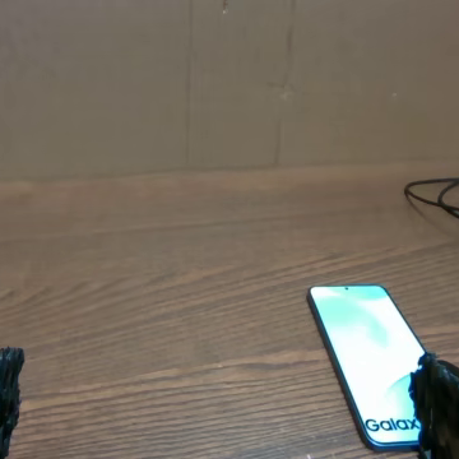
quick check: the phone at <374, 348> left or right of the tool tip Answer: I'm going with right.
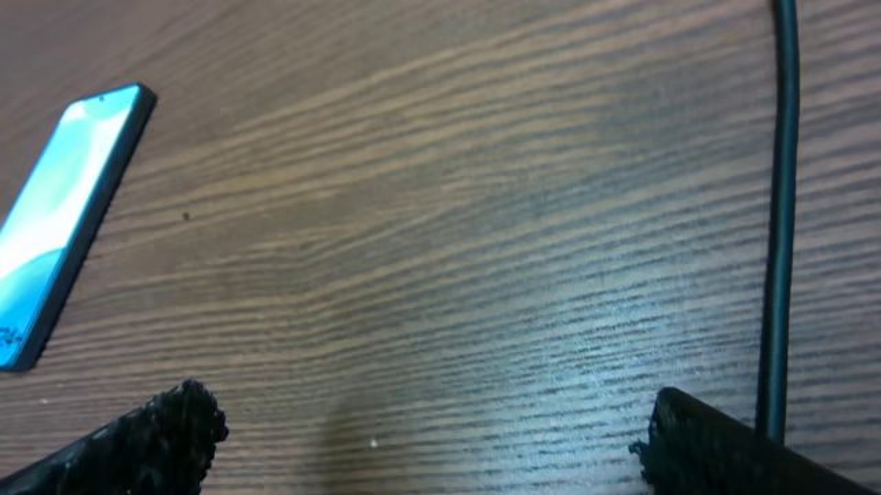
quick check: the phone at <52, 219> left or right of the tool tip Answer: I'm going with left.
